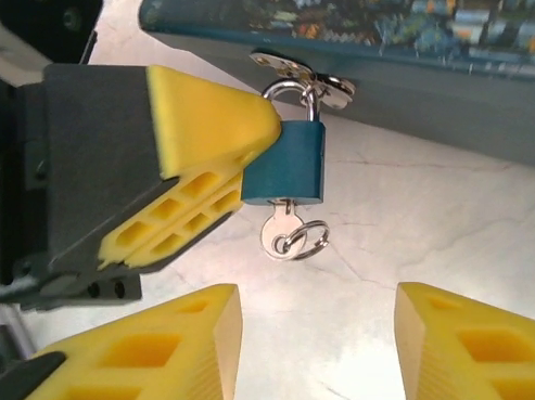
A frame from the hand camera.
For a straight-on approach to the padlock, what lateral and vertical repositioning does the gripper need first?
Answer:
That's 0.7 cm left and 1.3 cm up.
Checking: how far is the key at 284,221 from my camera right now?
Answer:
It's roughly 12.2 cm from the lens.
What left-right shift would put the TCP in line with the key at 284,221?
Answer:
My estimate is 0.9 cm left.
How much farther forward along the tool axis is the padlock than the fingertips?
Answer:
Estimated 3.7 cm.
